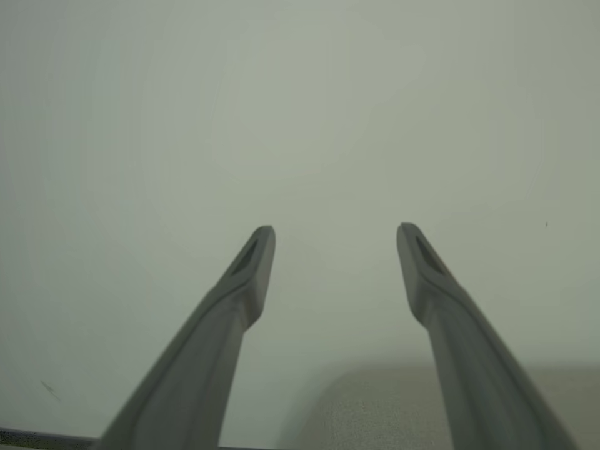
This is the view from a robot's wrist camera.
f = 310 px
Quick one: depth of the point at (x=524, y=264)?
0.432 m

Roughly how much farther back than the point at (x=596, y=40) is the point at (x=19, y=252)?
0.195 m

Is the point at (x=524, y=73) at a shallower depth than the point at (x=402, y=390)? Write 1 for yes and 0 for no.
1

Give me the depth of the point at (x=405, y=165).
0.398 m

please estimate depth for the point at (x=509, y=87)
0.346 m

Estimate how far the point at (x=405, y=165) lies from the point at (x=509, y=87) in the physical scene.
0.148 m

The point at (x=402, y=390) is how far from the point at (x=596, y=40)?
0.498 m

